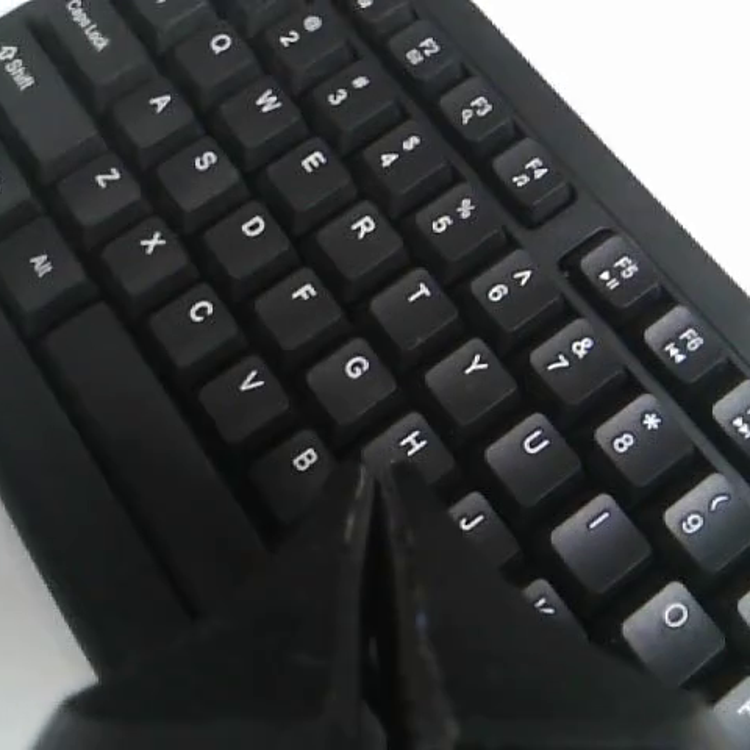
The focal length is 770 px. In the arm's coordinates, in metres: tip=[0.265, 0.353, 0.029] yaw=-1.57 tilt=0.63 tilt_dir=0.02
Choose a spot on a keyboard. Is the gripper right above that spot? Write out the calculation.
Keyboard: pixel (217, 250)
Spot straight below the gripper: (372, 559)
Offset right in the picture ≈ -0.033 m
Offset up in the picture ≈ 0.061 m
Picture right, in the arm's axes = (cos(yaw), sin(yaw)) = (cos(-1.57), sin(-1.57)) = (0.001, -1.000)
Picture up, in the arm's axes = (-sin(yaw), cos(yaw)) = (1.000, 0.001)
Move = offset right × picture right + offset up × picture up = -0.033 × (0.001, -1.000) + 0.061 × (1.000, 0.001) = (0.061, 0.033) m
Target = tip + move = (0.265, 0.353) + (0.061, 0.033) = (0.326, 0.386) m
Length of the move = √(0.061² + 0.033²) = 0.069 m
Lined up (within 0.02 m)? 0.069 ≥ 0.02, so no
